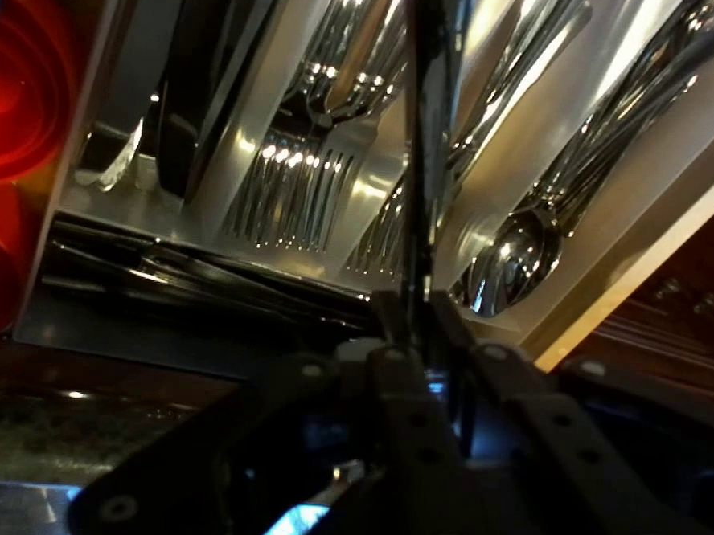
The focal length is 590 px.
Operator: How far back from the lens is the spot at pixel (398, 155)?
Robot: 0.298 metres
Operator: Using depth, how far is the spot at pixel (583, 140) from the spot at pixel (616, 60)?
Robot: 0.044 metres
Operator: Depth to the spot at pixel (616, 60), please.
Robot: 0.287 metres
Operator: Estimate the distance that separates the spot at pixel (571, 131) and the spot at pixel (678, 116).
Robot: 0.065 metres
